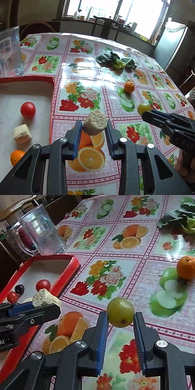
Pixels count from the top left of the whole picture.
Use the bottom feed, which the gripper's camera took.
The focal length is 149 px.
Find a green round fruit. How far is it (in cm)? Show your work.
Pixel: (121, 312)
Opposite edges: (118, 296), (123, 327)
Size in the image = sqrt((123 - 118)**2 + (327 - 296)**2) = 31 px
True size ~ 2.7 cm
Distance from the camera = focal length * true size / size in the image = 149 * 2.7 / 31 = 13.0 cm
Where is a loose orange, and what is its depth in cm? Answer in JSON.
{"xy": [188, 267], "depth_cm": 18.5}
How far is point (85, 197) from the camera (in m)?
1.661
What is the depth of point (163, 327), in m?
0.165
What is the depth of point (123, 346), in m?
0.164
